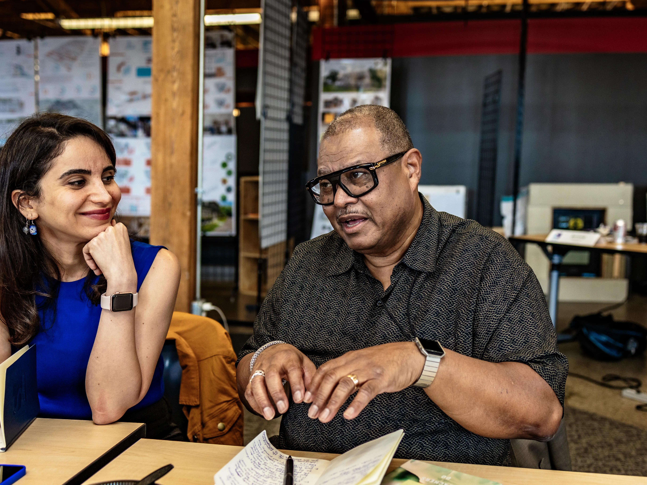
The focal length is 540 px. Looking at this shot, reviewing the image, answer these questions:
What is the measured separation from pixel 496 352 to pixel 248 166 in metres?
6.47

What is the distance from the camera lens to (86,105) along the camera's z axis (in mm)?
6089

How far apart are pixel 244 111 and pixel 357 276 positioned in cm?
628

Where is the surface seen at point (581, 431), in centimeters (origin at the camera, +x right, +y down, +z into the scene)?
(145, 106, 303)

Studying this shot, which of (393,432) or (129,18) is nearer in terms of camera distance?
(393,432)

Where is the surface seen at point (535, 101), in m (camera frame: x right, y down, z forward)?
(2.71, -1.80, 6.88)

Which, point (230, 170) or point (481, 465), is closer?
point (481, 465)

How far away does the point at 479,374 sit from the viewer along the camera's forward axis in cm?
113

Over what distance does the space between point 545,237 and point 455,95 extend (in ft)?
9.87

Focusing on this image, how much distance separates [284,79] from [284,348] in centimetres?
417

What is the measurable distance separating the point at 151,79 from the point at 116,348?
5.12 metres

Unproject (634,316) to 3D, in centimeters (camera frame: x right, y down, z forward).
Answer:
(327, 77, 565)

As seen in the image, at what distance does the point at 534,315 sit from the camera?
50.9 inches

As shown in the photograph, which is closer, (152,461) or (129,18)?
(152,461)

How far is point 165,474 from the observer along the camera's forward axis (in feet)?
3.31

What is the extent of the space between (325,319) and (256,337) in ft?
0.74

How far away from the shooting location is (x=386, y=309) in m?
1.44

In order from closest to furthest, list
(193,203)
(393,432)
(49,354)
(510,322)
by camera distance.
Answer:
(393,432) < (510,322) < (49,354) < (193,203)

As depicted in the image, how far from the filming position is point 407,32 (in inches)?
278

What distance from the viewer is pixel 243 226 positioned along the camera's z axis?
6501mm

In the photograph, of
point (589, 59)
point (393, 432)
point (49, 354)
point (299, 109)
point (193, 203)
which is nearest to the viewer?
point (393, 432)

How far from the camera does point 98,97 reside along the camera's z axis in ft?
19.8

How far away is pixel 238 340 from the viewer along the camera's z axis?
14.9 feet
